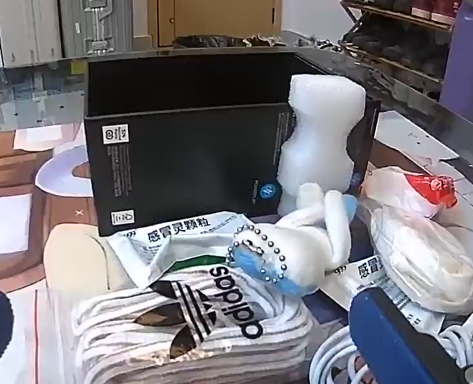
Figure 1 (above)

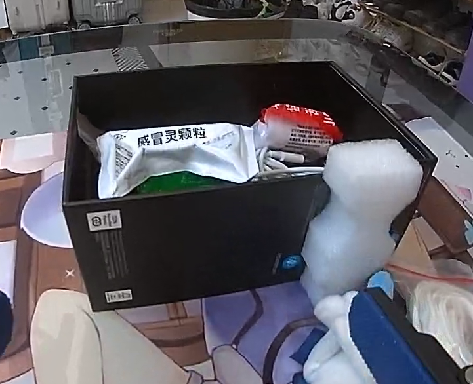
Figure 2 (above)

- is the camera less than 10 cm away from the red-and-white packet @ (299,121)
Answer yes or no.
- no
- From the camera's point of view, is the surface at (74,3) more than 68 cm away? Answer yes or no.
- yes
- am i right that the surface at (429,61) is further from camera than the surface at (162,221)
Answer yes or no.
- yes
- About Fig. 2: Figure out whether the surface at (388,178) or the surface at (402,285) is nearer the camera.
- the surface at (388,178)
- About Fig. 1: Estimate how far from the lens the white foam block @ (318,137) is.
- ~20.6 cm
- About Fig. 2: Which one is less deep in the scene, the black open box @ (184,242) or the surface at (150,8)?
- the black open box @ (184,242)
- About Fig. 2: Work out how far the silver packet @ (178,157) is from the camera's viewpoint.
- ~17.3 cm
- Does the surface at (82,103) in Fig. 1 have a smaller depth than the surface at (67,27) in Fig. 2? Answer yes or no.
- yes
